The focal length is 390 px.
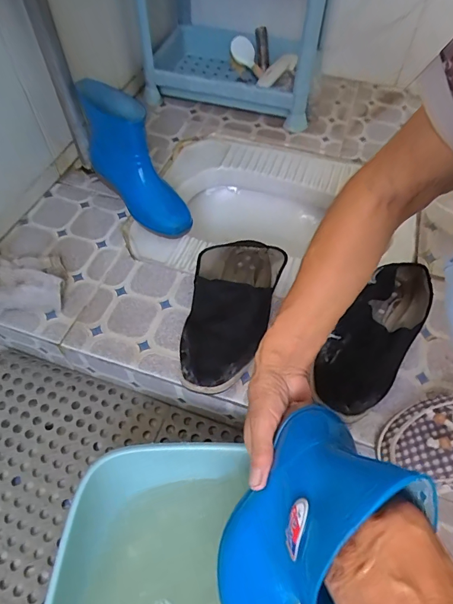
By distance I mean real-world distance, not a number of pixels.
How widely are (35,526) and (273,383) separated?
389mm

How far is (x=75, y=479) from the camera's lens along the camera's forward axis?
0.544 metres

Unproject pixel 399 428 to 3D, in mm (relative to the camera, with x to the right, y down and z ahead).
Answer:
(205, 150, 456)

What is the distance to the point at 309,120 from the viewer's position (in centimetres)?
87.0

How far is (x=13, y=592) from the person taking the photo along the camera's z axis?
1.545 feet

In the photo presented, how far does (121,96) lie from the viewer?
67.2 cm

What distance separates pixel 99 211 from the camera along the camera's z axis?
723mm

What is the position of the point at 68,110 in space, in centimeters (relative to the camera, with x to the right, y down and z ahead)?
(-29.2, -35.4, 73.0)

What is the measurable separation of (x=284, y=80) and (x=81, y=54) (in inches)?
16.64

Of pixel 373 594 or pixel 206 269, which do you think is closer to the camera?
pixel 373 594

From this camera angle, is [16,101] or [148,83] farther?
[148,83]

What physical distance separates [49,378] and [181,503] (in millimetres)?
294

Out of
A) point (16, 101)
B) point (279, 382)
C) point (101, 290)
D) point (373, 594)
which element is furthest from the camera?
point (16, 101)

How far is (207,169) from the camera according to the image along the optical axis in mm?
818

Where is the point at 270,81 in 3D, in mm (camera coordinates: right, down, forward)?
(96, -477, 850)

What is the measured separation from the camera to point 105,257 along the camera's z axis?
660 millimetres

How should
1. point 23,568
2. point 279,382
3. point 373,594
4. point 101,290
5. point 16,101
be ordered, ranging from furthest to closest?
point 16,101 > point 101,290 > point 23,568 > point 279,382 > point 373,594

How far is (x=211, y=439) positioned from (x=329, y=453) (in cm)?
31.3

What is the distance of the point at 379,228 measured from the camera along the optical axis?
0.397m

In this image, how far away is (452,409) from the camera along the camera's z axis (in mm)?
452

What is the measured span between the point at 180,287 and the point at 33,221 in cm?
31.8

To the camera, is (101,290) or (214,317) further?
(101,290)

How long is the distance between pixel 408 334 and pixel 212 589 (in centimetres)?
39.5
